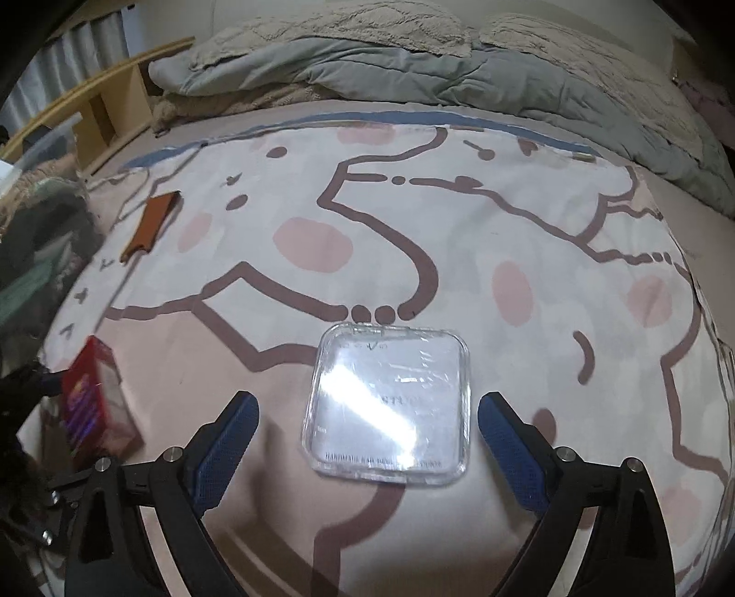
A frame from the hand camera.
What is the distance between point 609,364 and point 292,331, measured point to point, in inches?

Approx. 7.5 inches.

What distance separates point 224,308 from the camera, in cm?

Approx. 16.3 centimeters.

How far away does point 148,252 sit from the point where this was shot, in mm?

Approx. 212 millimeters.

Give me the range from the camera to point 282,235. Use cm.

Approx. 19.6 centimeters.

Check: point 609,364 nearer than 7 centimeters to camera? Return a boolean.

False

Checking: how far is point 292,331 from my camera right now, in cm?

Approx. 15.2 centimeters.

